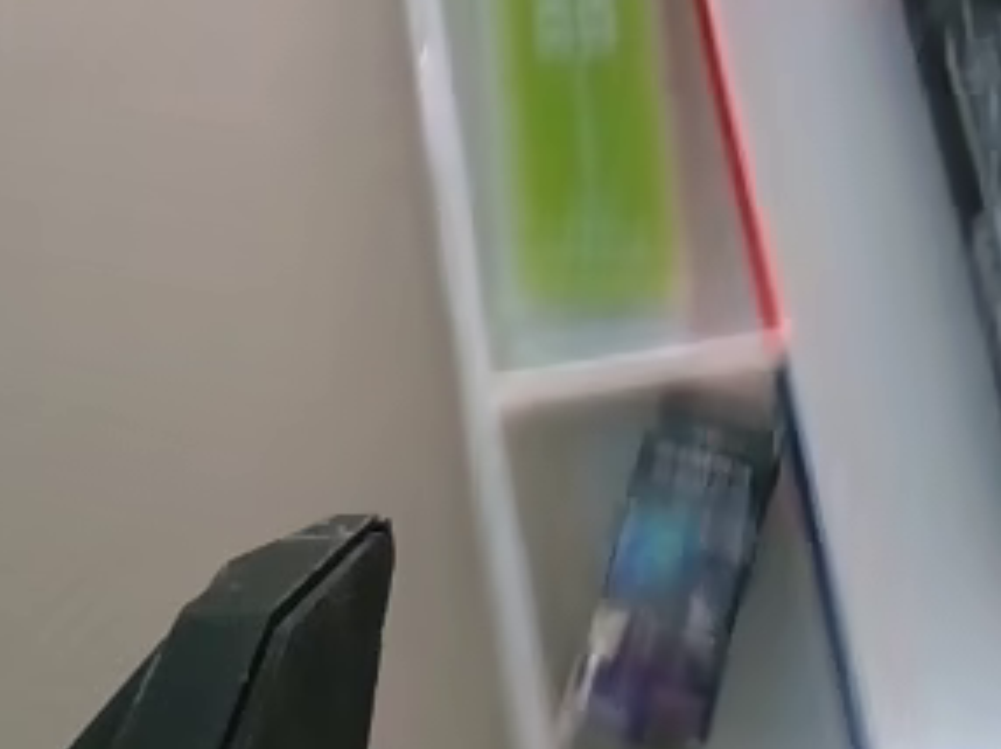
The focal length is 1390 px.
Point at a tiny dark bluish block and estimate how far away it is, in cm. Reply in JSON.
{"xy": [673, 572], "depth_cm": 16.2}
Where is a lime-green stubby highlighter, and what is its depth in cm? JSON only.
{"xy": [565, 36], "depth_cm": 18.1}
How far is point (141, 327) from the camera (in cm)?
18.4
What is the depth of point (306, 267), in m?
0.188
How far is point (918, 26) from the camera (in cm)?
18.7
